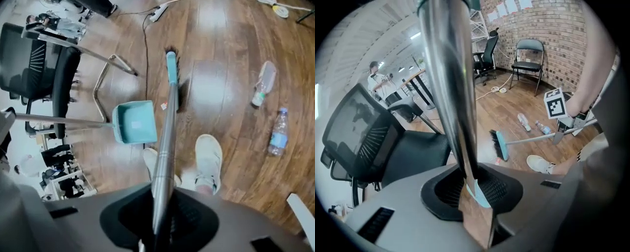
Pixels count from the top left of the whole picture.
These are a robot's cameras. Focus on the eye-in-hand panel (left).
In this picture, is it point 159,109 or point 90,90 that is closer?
point 159,109

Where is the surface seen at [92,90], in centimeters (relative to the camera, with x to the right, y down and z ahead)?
(-81.5, -44.9, 102.0)

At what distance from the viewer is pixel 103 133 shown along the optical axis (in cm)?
91.2

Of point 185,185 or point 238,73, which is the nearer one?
point 238,73

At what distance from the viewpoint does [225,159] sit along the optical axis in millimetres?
366

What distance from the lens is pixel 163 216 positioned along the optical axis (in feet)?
0.205

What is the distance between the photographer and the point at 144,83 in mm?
585

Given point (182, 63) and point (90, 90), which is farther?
point (90, 90)

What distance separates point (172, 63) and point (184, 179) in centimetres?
57.3

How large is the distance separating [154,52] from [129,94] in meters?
0.328

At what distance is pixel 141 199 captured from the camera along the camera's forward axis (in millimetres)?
69

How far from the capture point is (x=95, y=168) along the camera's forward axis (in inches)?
46.50

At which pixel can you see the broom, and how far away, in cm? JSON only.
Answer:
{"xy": [170, 101], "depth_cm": 19.0}

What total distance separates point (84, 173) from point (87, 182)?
0.245 m

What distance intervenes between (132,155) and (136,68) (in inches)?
25.64

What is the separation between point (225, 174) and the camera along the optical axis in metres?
0.363

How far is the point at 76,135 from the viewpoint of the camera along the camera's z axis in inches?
60.49

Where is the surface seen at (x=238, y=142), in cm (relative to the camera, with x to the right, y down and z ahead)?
(36.7, 7.1, 33.7)
